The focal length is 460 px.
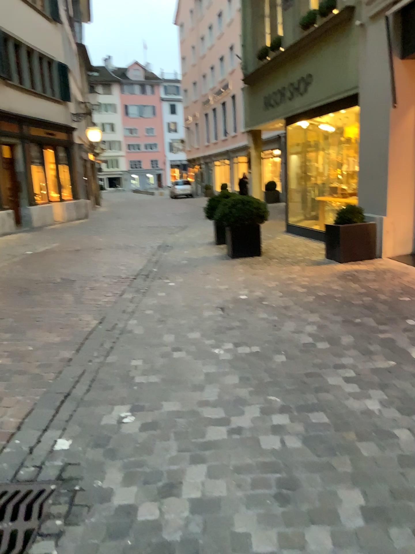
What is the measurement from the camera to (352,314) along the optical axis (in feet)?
13.3

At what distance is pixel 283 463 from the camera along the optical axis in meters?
2.04

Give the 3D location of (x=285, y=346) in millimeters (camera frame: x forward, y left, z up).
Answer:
(3412, -586, -560)

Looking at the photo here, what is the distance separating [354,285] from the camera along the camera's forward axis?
4.92 metres

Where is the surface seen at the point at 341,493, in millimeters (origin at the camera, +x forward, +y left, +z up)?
(1818, -535, -881)

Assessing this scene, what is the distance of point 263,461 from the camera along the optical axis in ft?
6.76

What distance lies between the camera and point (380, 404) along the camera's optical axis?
249 cm

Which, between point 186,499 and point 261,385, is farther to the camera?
point 261,385

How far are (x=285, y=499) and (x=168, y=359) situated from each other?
5.38ft

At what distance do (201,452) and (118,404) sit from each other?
28.2 inches

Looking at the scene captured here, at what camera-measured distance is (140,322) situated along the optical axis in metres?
4.22

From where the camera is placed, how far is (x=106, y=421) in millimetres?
2496

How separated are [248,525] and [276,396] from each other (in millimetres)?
1022

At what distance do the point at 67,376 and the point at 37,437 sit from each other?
0.74 m

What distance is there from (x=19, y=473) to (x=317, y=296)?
3304 mm

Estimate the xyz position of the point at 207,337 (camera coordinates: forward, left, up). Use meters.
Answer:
(3.72, -0.01, -0.54)

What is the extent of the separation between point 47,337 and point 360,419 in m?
2.62

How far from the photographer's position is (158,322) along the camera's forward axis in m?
4.19

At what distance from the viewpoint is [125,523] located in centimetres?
175
